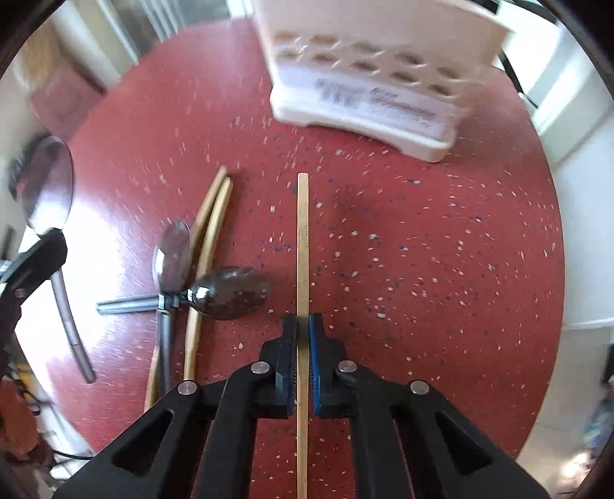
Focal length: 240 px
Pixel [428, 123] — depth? Maybe 13.0 centimeters.
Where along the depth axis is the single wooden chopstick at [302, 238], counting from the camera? Roughly 12.6 centimeters from the viewpoint.
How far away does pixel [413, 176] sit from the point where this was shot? 15.4 centimeters from the camera.
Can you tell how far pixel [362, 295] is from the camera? 13.8 centimeters from the camera.
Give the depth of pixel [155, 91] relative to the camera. Somewhere near 22.3 centimeters.
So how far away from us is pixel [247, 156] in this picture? It's roughly 17.0 centimeters from the lens.
